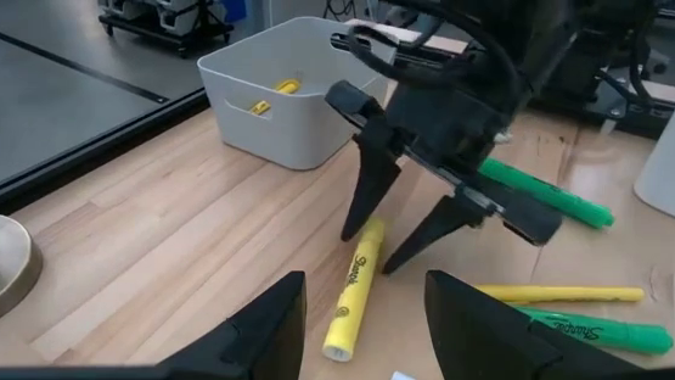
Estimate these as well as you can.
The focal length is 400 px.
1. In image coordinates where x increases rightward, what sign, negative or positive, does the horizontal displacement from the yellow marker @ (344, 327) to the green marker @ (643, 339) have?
positive
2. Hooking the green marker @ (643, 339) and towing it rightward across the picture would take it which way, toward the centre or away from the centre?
away from the centre
